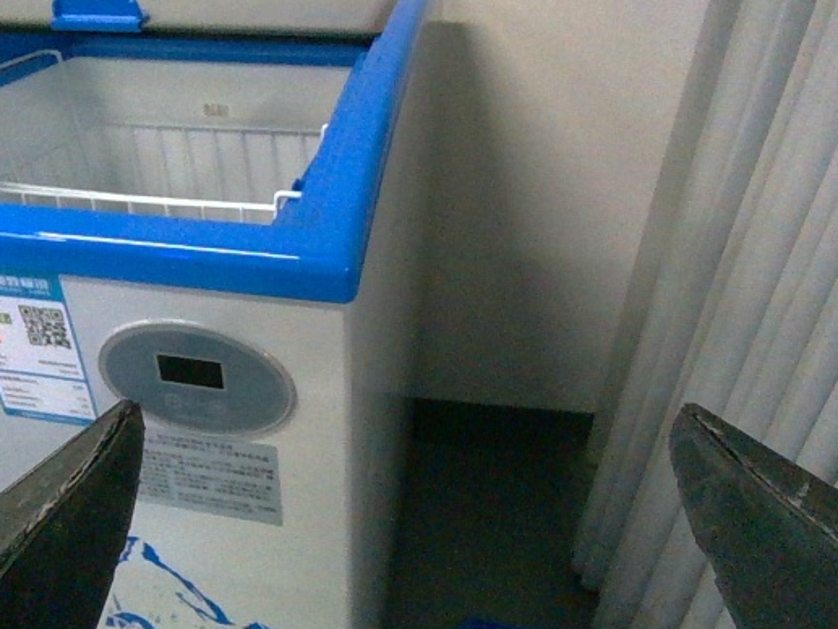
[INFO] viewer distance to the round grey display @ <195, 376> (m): 0.357
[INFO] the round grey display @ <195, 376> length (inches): 4.1
